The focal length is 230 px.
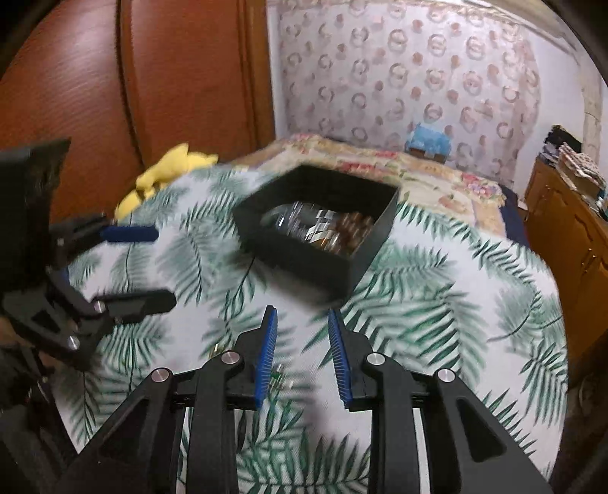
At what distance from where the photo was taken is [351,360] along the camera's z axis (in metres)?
0.080

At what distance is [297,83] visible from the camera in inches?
70.22

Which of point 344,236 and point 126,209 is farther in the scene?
point 126,209

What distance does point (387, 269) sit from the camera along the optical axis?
22.1 cm

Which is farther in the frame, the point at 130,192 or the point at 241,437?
the point at 130,192

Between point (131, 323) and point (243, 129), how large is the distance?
1372 millimetres

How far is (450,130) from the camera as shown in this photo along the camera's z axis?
141.9 cm

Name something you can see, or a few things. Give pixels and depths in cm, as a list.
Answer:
- box (315, 270): 19.0 cm
- wooden sliding door (152, 95): 64.7 cm

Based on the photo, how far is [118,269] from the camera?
9.66 inches

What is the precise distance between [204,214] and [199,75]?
998 millimetres

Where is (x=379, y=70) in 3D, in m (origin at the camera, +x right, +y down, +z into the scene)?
(0.626, -1.521, 1.383)

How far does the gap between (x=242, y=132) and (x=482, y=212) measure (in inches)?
52.29

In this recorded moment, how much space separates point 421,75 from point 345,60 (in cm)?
64.6

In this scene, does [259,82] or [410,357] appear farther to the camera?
[259,82]

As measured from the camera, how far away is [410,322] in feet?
0.583

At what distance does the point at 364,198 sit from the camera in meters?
0.260

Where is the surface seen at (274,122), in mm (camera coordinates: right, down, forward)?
(-295, -1403, 2164)

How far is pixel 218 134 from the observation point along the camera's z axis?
1.065m
